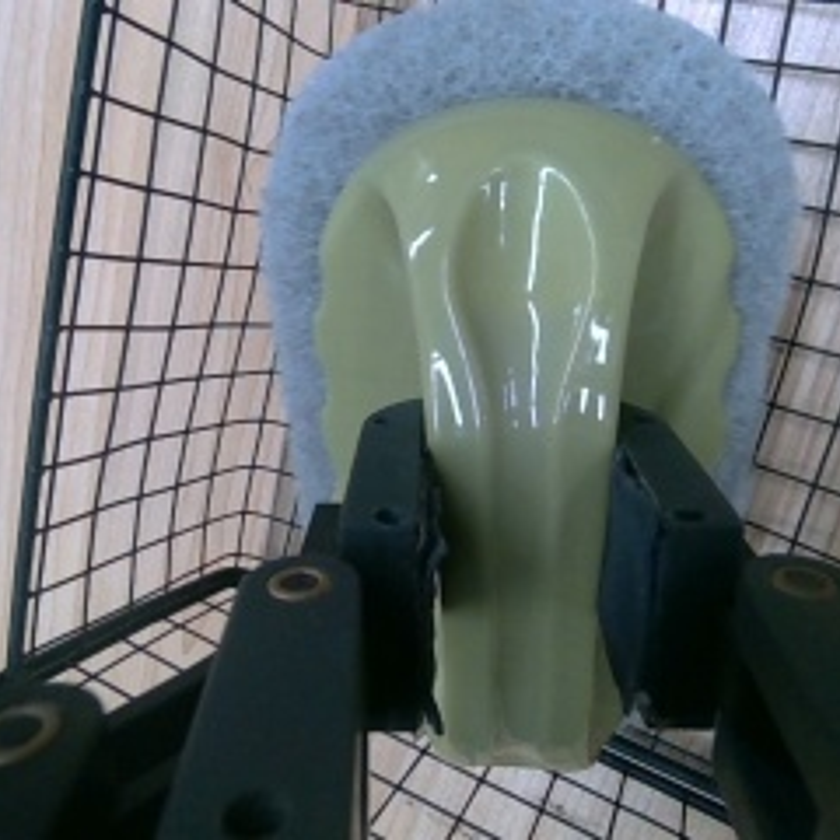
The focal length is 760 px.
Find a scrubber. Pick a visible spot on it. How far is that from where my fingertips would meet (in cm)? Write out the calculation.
Where the fingertips would meet: at (495, 470), depth ~ 11.4 cm
Scrubber: at (530, 204), depth ~ 8.7 cm
Forward = object depth - fingertip depth = 8.7 - 11.4 = -2.7 cm
Right of the fingertips ~ 0.2 cm
Down from the fingertips ~ -3.2 cm
Distance = sqrt(forward**2 + right**2 + down**2) = sqrt((-2.7)**2 + 0.2**2 + (-3.2)**2) = 4.2 cm
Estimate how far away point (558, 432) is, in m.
0.09
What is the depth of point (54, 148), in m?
0.23
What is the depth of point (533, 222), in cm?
8.7
